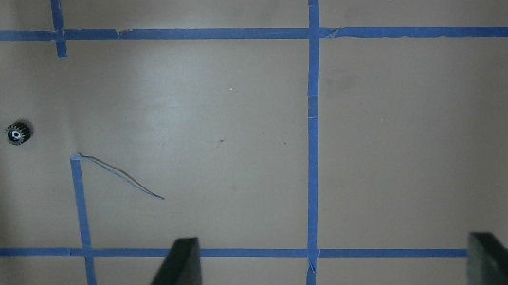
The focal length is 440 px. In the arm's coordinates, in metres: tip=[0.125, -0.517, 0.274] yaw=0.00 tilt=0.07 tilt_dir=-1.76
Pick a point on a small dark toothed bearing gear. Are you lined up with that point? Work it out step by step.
Small dark toothed bearing gear: pixel (19, 131)
Where the gripper would land: (314, 93)
Error right in the image ≈ -0.297 m
Error up in the image ≈ -0.032 m
Image right, in the arm's axes = (cos(yaw), sin(yaw)) = (cos(0.00), sin(0.00)) = (1.000, 0.000)
Image up, in the arm's axes = (-sin(yaw), cos(yaw)) = (0.000, 1.000)
Move = error right × image right + error up × image up = -0.297 × (1.000, 0.000) + (-0.032) × (0.000, 1.000) = (-0.297, -0.032) m
Goal = tip + move = (0.125, -0.517) + (-0.297, -0.032) = (-0.172, -0.549) m
Distance to move = √((-0.297)² + (-0.032)²) = 0.299 m
Lined up (within 0.02 m)? 0.299 ≥ 0.02, so no
